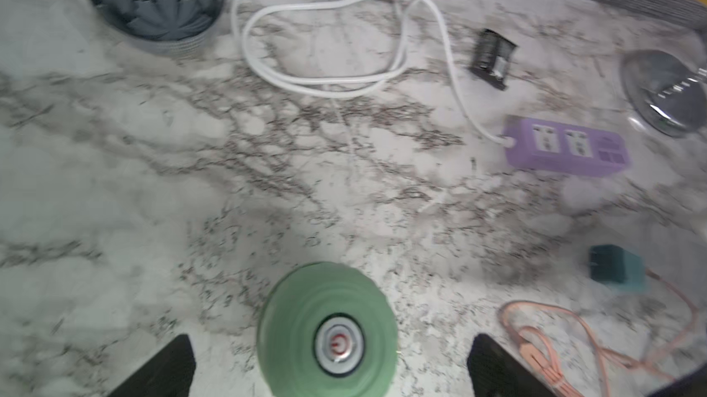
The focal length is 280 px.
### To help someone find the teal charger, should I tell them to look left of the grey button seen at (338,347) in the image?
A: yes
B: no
B

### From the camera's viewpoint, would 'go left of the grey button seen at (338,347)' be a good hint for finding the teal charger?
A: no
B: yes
A

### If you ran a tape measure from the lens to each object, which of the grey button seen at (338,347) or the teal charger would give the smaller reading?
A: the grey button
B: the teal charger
A

